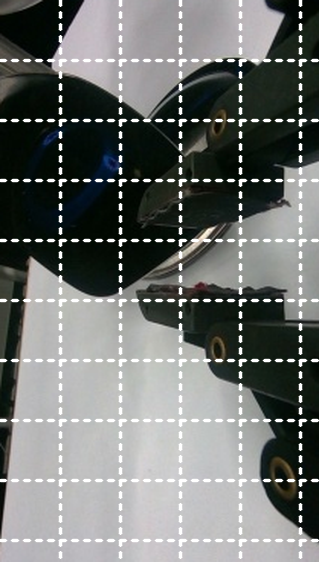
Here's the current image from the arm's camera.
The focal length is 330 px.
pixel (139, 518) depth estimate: 16.3 cm
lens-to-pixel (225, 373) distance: 6.9 cm
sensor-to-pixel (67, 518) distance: 20.7 cm
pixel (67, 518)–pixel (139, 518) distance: 7.4 cm
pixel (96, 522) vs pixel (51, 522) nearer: pixel (96, 522)
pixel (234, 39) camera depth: 21.1 cm
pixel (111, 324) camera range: 22.9 cm
